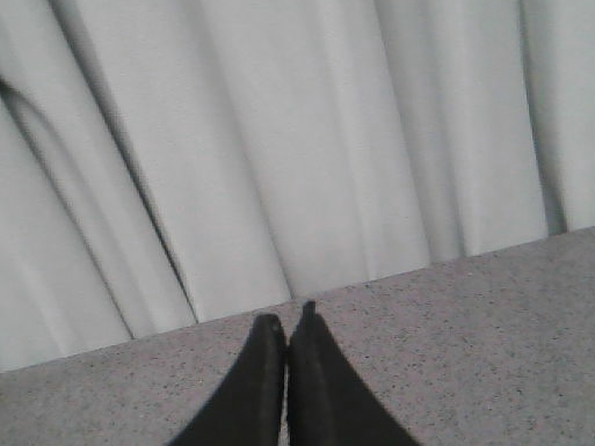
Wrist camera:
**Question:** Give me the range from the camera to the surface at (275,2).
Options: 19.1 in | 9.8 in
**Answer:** 19.1 in

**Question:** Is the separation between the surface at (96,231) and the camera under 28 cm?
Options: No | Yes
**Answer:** No

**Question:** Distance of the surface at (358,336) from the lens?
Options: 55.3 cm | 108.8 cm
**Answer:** 55.3 cm

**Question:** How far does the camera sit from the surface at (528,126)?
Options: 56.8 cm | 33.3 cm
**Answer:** 56.8 cm

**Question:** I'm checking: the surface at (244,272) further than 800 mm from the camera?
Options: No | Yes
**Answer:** No

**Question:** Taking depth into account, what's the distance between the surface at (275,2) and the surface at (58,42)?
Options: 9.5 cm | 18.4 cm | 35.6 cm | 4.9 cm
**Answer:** 18.4 cm

